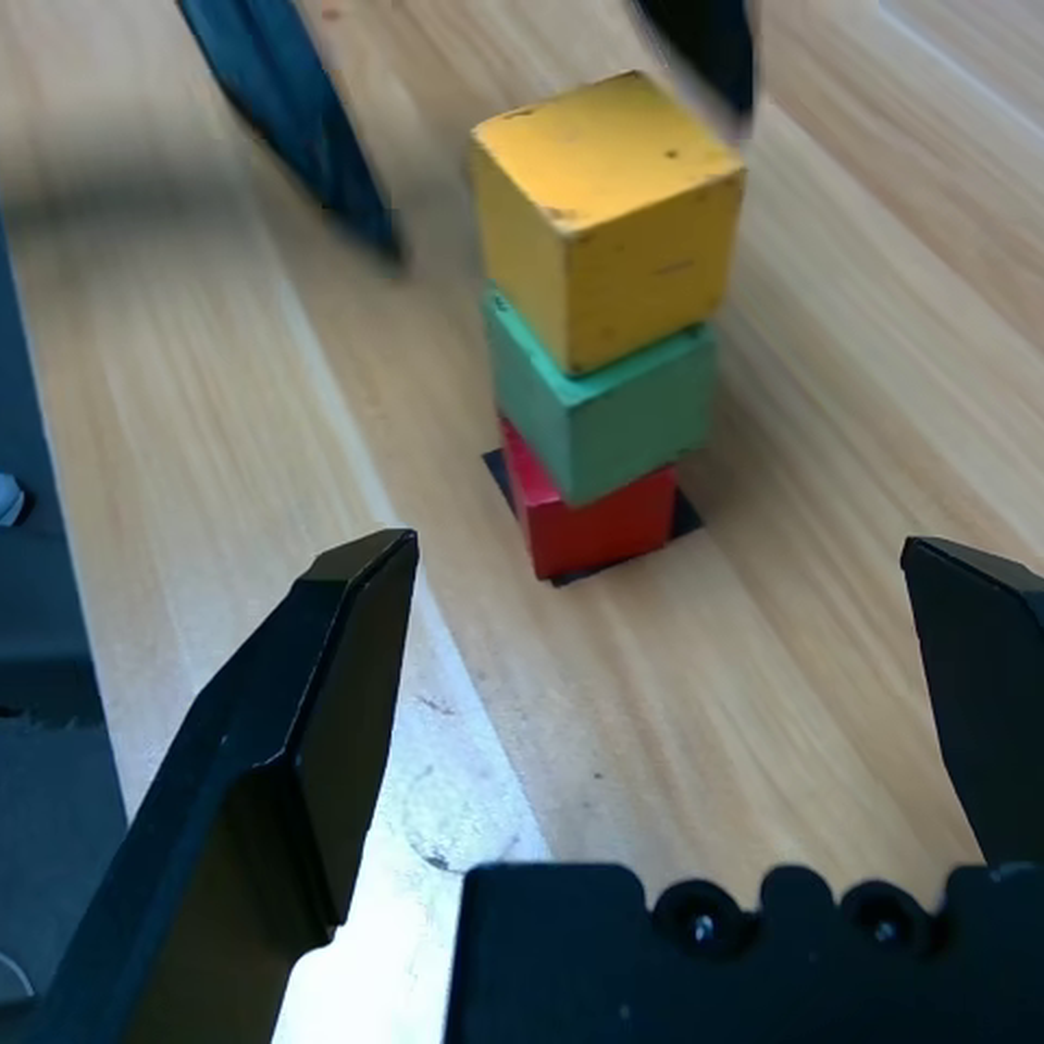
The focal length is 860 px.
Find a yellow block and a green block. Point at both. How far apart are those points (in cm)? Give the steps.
Yellow block: pixel (607, 194), depth ~ 15.4 cm
Green block: pixel (607, 425), depth ~ 19.1 cm
Offset across the image ~ 3.8 cm
Depth offset = 19.1 - 15.4 = 3.7 cm
Total distance = sqrt(offset across the image**2 + depth offset**2) = sqrt(3.8**2 + 3.7**2) = 5.3 cm
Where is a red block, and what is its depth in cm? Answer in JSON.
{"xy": [627, 523], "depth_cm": 23.4}
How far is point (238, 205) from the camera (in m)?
0.34
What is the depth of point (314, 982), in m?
0.19
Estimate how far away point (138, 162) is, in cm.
35.7
